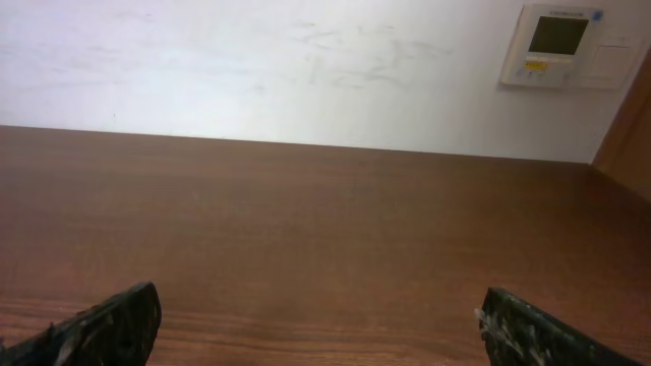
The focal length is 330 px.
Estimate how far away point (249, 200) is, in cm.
44.9
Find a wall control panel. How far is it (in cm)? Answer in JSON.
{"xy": [559, 44], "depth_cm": 54.1}
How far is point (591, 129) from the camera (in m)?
0.627
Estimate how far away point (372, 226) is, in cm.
41.9
